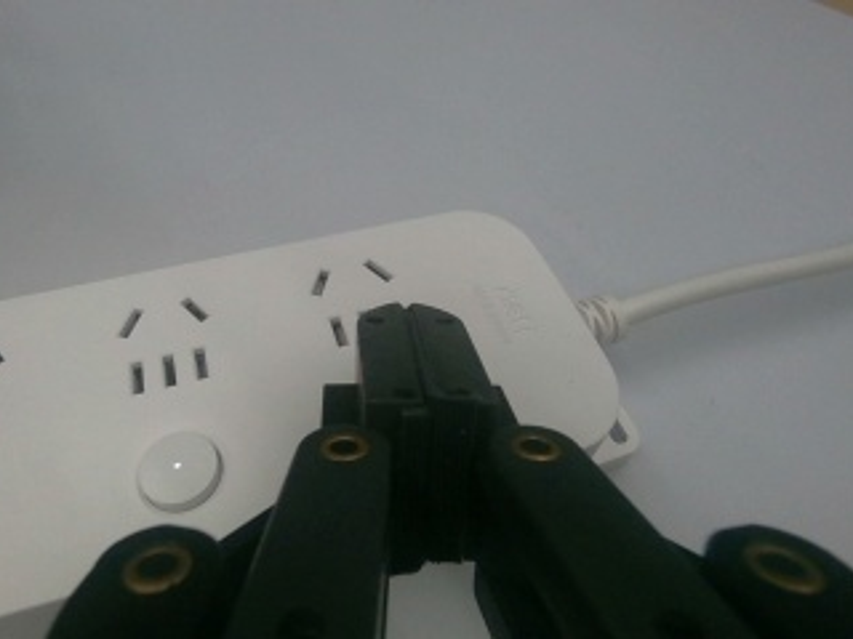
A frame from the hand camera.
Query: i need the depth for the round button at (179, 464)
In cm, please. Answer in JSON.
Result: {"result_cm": 10.4}
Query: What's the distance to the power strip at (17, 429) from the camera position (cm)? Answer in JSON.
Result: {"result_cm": 11.0}
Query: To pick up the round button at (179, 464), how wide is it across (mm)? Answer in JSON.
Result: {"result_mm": 14}
